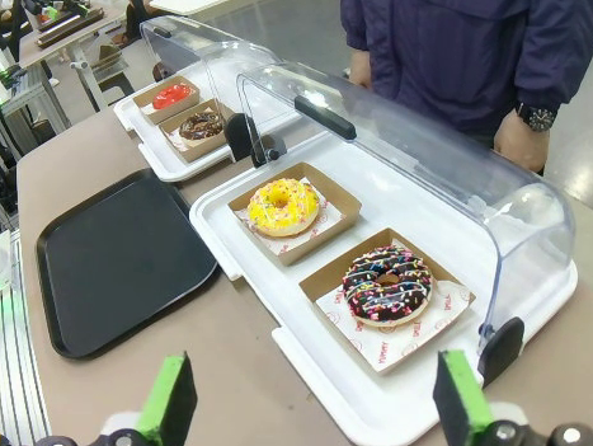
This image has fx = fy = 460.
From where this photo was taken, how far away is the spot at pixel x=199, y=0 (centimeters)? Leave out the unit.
181.1
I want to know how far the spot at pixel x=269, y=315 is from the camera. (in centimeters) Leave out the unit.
51.2
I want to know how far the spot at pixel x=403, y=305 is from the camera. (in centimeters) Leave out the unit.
43.6
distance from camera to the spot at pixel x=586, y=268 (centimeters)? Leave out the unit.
125.2
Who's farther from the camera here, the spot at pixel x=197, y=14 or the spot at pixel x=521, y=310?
spot at pixel x=197, y=14
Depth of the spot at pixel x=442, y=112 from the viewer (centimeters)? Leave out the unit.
73.3
